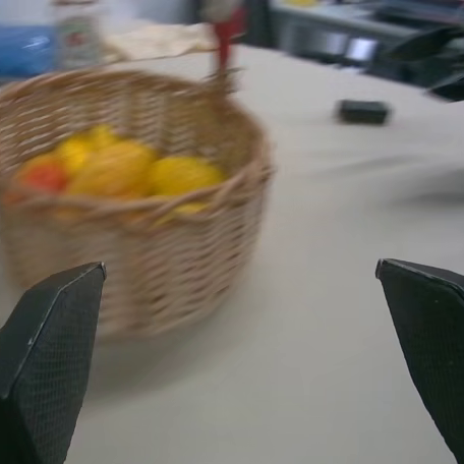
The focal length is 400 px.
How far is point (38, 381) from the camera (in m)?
0.062
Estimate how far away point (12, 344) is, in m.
0.063
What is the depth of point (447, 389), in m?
0.074
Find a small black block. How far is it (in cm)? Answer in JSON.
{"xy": [364, 113], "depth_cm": 54.6}
